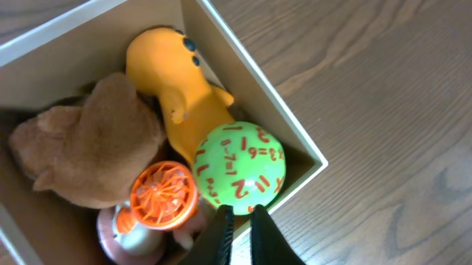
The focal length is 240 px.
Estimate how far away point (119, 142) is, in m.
0.176
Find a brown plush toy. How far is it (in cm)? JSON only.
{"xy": [84, 147], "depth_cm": 16.9}
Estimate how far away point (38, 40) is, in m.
0.164
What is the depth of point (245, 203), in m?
0.149
